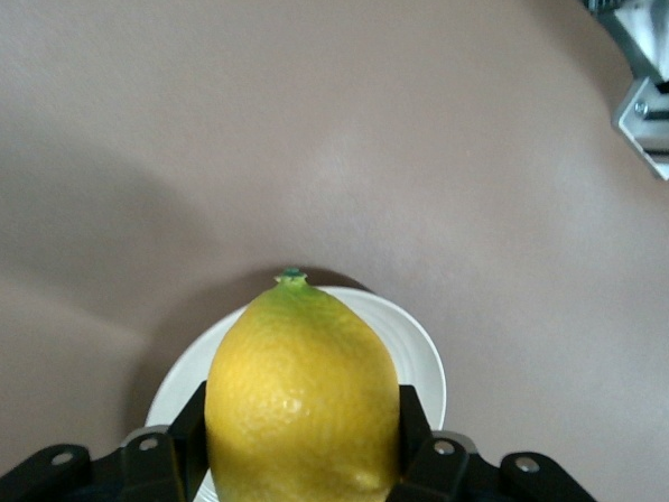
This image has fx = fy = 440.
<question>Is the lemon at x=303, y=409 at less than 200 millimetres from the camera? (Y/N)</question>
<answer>Y</answer>
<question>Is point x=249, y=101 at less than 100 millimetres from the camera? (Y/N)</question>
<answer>N</answer>
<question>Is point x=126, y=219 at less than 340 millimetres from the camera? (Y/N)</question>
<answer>Y</answer>
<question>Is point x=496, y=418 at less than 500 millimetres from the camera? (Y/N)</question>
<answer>Y</answer>
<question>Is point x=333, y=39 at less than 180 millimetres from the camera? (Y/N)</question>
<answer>N</answer>
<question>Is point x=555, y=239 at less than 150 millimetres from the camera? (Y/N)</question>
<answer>N</answer>
